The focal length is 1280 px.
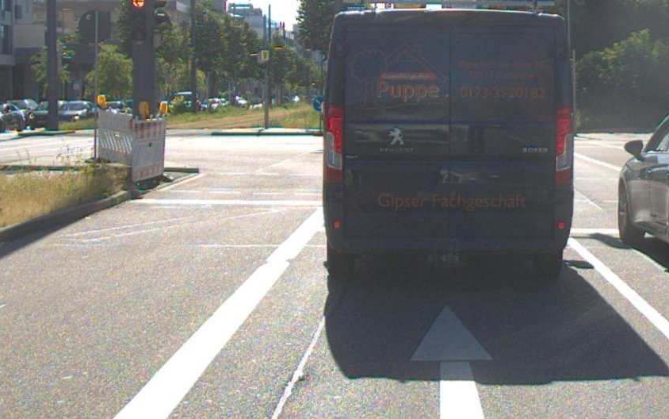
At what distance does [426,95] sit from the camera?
33.4ft

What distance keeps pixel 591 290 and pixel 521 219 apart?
0.77m

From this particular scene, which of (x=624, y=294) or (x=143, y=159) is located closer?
(x=624, y=294)

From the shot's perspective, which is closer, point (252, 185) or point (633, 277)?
point (633, 277)

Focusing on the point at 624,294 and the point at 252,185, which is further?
the point at 252,185

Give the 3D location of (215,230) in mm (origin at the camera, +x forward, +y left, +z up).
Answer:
(14799, 1330, -219)

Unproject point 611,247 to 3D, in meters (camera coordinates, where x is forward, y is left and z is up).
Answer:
(13.06, -2.85, -0.38)

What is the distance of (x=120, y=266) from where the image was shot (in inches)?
467

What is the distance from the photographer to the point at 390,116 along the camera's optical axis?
10110 millimetres

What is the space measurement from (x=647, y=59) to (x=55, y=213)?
4424 cm

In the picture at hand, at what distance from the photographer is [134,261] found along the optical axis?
12149 mm

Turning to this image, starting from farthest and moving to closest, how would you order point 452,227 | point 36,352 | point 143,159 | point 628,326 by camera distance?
1. point 143,159
2. point 452,227
3. point 628,326
4. point 36,352

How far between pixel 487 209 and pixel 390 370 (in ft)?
10.2

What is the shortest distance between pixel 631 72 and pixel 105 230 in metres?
45.0

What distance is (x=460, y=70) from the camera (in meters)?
9.98

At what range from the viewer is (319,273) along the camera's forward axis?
11.2 meters

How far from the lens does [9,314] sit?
30.3ft

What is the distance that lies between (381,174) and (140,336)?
104 inches

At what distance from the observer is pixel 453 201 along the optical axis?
10.1 metres

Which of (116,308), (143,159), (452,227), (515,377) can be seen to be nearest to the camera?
(515,377)

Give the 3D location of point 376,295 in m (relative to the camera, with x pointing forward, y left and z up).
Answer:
(9.90, -0.32, -0.62)

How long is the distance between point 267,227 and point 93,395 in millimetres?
8434

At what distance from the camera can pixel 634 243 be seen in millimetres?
13412
